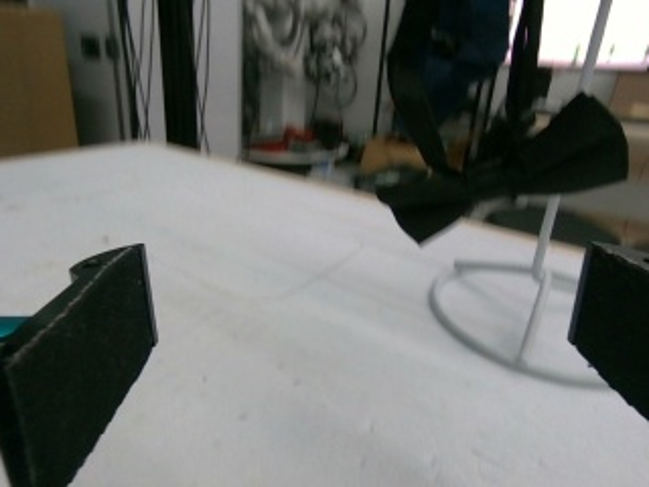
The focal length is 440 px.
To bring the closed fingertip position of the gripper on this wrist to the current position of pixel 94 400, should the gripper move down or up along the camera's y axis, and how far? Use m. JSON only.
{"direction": "down", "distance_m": 0.018}

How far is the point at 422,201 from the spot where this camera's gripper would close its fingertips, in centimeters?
12.0

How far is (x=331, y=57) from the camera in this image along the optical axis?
3.051 metres

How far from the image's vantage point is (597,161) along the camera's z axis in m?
0.187

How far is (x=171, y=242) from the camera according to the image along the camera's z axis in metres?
0.353

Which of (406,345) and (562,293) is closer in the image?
(406,345)

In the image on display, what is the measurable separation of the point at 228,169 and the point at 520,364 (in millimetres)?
437

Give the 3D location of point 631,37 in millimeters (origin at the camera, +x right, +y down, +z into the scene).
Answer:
(990, -664, 1430)

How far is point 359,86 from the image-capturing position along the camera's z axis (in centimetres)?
346.8

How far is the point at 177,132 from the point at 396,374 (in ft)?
4.678

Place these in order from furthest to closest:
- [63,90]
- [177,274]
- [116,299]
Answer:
[63,90], [177,274], [116,299]

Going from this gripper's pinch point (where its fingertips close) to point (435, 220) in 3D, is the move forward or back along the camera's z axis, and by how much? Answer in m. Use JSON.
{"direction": "forward", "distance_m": 0.112}

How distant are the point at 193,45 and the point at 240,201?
1136 millimetres

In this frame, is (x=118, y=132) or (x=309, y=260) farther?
(x=118, y=132)

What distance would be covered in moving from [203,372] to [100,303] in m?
0.158

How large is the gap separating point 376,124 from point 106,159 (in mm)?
3042

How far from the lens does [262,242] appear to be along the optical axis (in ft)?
1.198

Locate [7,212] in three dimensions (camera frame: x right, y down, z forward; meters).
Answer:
(-0.286, -0.028, 0.389)

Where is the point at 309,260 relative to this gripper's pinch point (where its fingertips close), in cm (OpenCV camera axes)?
(-1.8, 0.7, 22.9)

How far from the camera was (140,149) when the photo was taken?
0.643m

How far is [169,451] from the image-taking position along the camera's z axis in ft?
0.571

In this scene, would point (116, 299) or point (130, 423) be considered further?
point (130, 423)

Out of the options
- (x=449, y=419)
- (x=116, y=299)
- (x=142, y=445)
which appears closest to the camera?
(x=116, y=299)

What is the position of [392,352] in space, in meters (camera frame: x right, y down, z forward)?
(0.037, 0.060, 0.244)

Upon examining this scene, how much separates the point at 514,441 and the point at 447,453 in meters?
0.032

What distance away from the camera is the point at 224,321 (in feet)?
0.846

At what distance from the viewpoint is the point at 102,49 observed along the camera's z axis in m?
2.036
